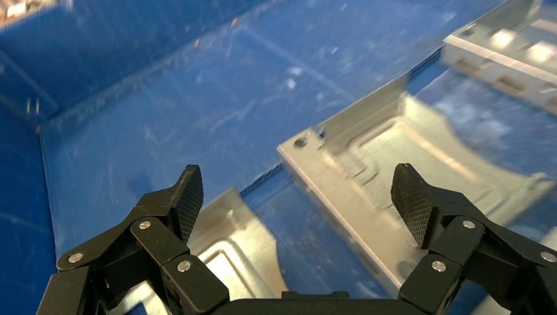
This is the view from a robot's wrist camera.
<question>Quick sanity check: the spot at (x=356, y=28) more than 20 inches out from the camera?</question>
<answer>no</answer>
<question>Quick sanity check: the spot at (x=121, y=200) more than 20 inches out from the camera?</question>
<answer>no</answer>
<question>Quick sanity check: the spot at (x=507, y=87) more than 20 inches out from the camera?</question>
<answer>no</answer>
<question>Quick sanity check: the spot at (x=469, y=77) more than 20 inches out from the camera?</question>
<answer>no</answer>
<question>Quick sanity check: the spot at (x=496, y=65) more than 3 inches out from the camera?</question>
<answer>yes</answer>
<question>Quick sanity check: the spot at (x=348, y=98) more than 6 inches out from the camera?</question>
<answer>yes</answer>
